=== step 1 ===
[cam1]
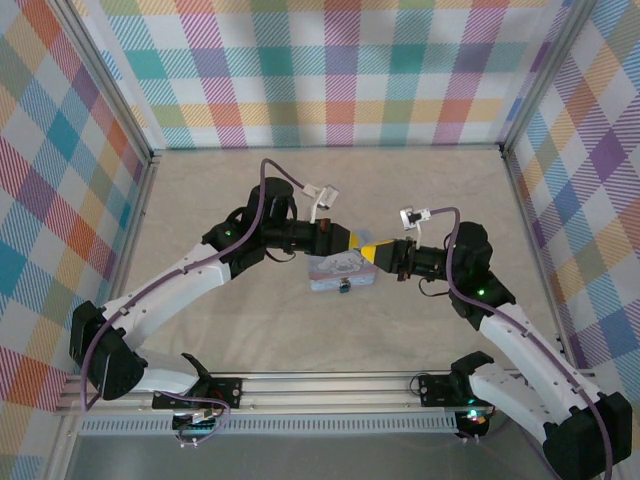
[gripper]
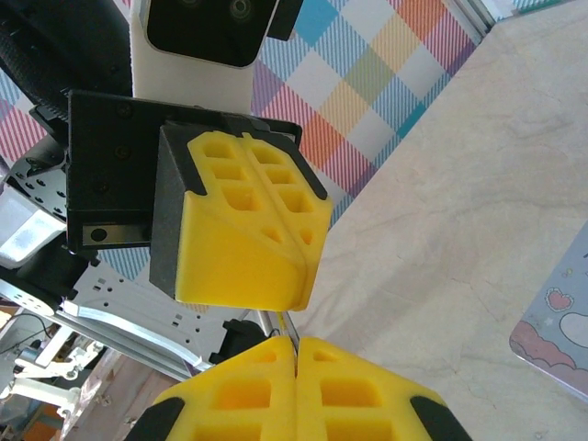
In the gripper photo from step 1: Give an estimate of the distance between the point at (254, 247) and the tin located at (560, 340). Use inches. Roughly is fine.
10
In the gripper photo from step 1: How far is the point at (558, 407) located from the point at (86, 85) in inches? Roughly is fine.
16
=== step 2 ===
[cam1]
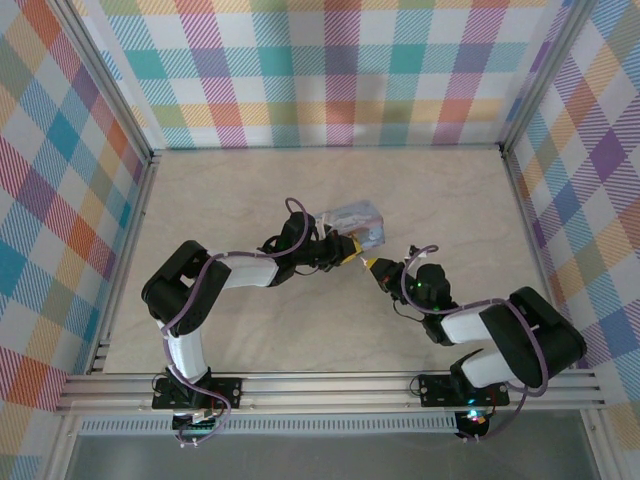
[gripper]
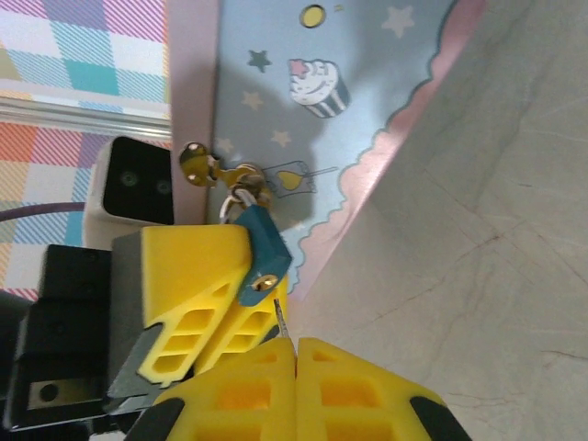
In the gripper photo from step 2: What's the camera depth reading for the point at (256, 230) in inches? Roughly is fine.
5
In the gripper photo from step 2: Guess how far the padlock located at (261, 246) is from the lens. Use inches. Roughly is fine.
4
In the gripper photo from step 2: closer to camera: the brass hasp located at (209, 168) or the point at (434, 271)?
brass hasp located at (209, 168)
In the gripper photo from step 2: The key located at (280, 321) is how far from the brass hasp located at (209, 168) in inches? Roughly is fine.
2
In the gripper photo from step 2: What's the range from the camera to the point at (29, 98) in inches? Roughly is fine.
30
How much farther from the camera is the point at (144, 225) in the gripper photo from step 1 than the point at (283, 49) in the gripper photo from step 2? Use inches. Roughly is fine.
2
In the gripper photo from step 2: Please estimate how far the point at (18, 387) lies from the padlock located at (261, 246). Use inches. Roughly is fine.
4
